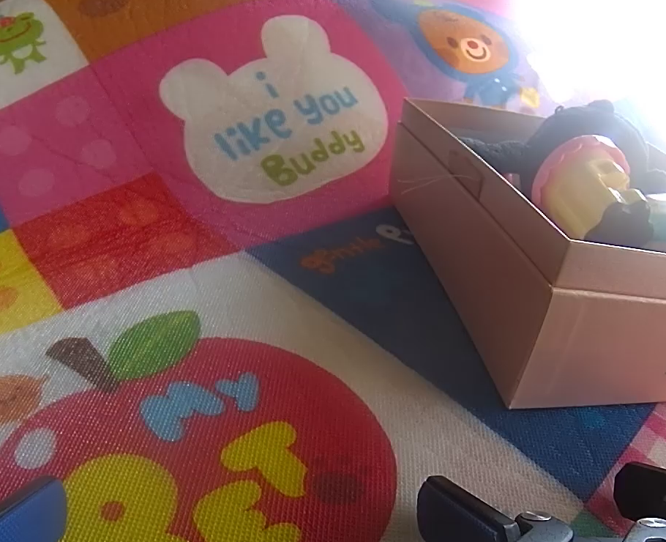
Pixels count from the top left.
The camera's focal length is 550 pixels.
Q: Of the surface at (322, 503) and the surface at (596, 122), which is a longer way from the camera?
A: surface at (596, 122)
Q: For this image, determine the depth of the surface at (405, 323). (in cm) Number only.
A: 24
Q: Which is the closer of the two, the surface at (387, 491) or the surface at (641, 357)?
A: surface at (387, 491)
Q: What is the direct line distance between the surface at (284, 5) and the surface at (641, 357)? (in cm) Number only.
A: 35
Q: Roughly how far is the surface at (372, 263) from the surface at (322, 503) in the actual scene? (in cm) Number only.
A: 15
